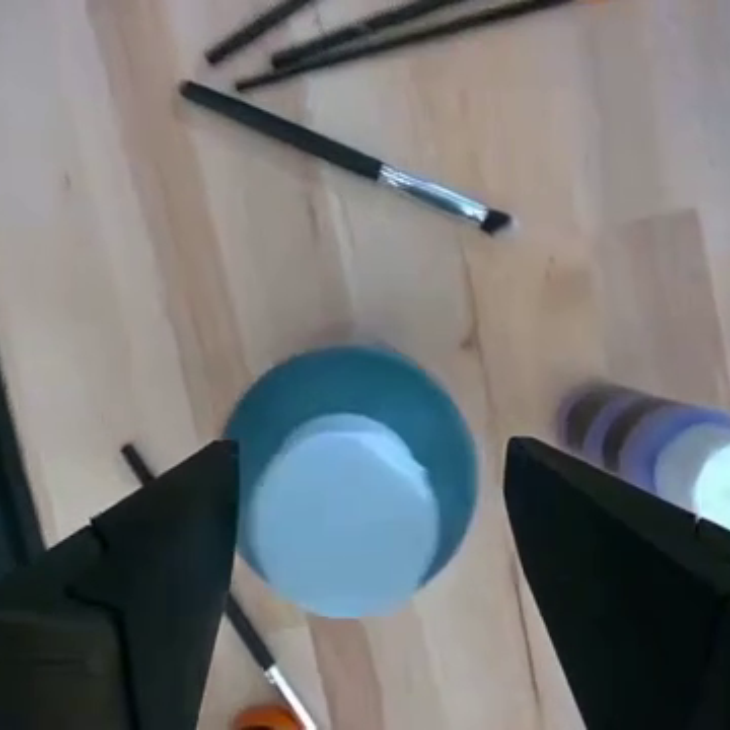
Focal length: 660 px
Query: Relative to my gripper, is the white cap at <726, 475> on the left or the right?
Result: Right.
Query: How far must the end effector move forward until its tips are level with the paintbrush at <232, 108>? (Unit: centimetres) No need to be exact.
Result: 17 cm.
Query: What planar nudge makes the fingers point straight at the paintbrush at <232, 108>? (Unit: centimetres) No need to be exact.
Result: 5 cm to the left, 6 cm up.
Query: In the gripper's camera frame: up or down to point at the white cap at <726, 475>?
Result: Down.
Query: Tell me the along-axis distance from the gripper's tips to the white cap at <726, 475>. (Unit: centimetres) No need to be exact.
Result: 4 cm.
